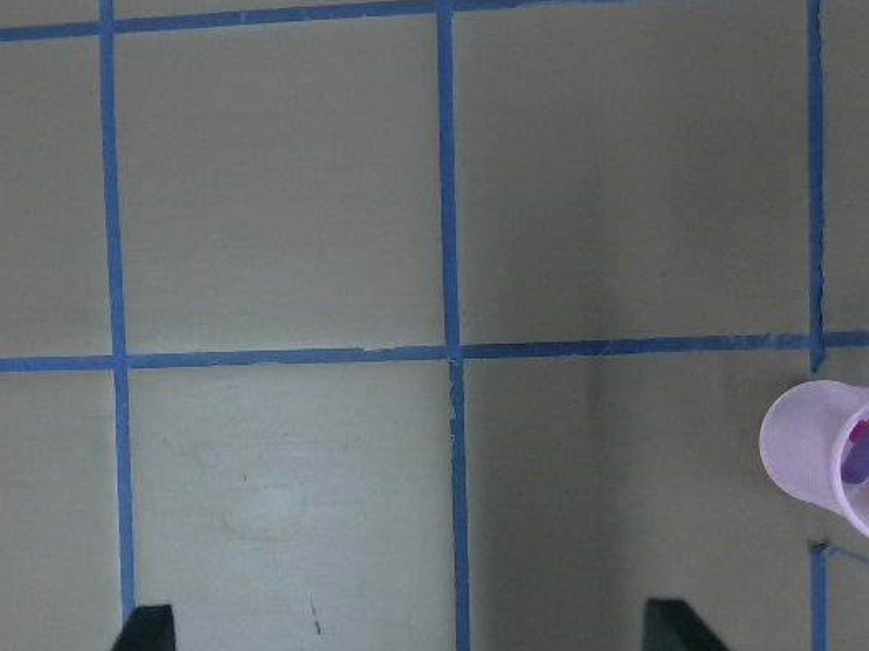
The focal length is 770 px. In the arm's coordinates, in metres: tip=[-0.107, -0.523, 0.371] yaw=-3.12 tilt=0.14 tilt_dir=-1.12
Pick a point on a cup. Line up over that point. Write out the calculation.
Cup: pixel (812, 438)
Going straight down, the gripper lands at: (399, 431)
Error right in the image ≈ 0.241 m
Error up in the image ≈ 0.001 m
Image right, in the arm's axes = (cos(yaw), sin(yaw)) = (cos(-3.12), sin(-3.12)) = (-1.000, -0.022)
Image up, in the arm's axes = (-sin(yaw), cos(yaw)) = (0.022, -1.000)
Move = error right × image right + error up × image up = 0.241 × (-1.000, -0.022) + 0.001 × (0.022, -1.000) = (-0.241, -0.006) m
Goal = tip + move = (-0.107, -0.523) + (-0.241, -0.006) = (-0.348, -0.529) m
Distance to move = √((-0.241)² + (-0.006)²) = 0.241 m
Lined up already (within 0.02 m)? 0.241 ≥ 0.02, so no
